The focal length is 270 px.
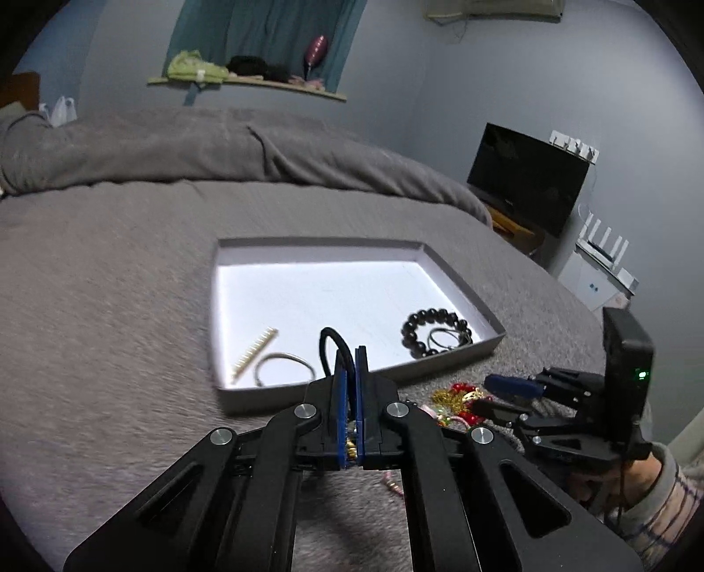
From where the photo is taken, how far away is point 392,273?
14.54 inches

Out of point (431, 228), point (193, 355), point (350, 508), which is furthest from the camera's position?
point (431, 228)

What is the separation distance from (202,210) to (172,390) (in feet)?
1.141

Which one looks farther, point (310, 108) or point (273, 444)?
point (310, 108)

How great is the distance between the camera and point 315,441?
0.233 feet

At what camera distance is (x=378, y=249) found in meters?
0.374

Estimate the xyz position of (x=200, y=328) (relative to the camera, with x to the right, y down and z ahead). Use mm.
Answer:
(-138, 39, 218)

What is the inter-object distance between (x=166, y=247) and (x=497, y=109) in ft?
6.798

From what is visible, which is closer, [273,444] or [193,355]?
[273,444]

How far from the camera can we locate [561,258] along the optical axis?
1.106 m

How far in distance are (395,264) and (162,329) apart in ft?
1.021

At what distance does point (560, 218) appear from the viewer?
3.358 feet

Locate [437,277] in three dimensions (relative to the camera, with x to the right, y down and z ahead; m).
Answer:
(0.122, -0.012, 0.376)

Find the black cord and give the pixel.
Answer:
(331, 348)

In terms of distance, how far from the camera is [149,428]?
12.9cm

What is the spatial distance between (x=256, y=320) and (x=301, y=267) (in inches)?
4.12

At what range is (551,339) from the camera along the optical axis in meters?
0.327

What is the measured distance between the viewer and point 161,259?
0.278 meters
